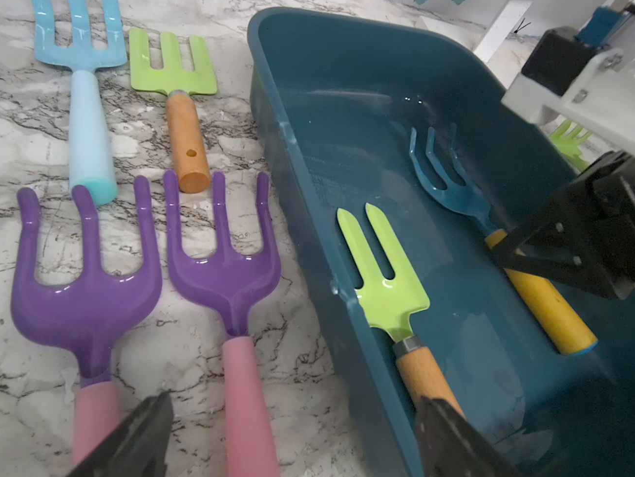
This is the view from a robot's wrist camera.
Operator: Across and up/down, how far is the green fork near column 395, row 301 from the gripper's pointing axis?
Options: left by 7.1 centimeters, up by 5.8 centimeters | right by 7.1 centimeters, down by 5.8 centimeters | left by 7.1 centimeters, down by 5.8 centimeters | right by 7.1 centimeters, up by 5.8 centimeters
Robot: right by 7.1 centimeters, down by 5.8 centimeters
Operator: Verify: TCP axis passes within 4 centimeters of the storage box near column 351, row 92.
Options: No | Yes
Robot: No
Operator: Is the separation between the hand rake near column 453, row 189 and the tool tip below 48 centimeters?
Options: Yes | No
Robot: Yes
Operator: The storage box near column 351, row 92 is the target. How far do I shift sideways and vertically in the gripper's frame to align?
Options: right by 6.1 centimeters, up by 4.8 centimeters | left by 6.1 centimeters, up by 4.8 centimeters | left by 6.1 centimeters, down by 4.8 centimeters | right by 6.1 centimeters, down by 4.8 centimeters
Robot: right by 6.1 centimeters, up by 4.8 centimeters
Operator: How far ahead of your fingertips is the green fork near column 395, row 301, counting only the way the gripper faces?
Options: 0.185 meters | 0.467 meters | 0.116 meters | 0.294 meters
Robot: 0.116 meters
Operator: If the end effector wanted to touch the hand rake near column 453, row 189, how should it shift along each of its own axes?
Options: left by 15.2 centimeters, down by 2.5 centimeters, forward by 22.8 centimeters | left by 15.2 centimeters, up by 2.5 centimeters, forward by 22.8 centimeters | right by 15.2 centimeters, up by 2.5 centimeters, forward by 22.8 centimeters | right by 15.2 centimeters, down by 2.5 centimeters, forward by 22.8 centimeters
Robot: right by 15.2 centimeters, down by 2.5 centimeters, forward by 22.8 centimeters
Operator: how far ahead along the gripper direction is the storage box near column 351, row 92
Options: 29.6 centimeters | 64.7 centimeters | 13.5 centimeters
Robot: 29.6 centimeters
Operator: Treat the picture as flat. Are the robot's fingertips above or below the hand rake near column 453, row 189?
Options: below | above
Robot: below
